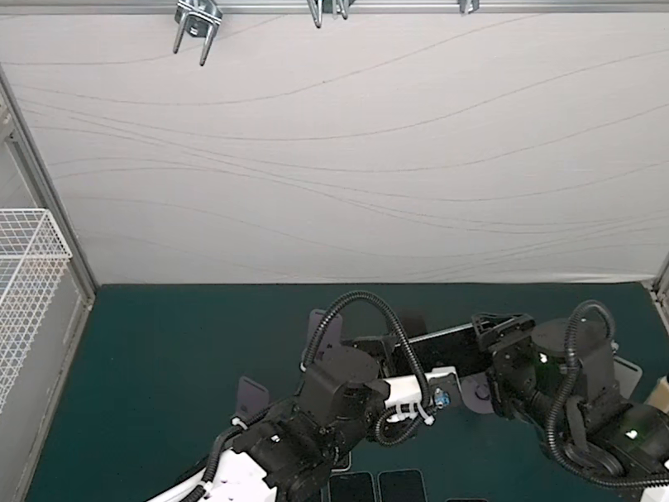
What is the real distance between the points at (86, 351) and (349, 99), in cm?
66.9
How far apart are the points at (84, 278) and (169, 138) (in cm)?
37.6
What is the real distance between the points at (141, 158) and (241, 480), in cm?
71.7
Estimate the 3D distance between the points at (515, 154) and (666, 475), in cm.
68.6
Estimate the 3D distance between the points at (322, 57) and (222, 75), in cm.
15.1
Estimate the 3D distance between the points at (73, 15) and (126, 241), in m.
0.427
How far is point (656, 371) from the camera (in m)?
0.996
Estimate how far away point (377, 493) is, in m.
0.941
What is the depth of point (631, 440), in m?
0.538
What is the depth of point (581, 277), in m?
1.290
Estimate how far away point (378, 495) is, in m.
0.941
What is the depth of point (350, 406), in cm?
58.9
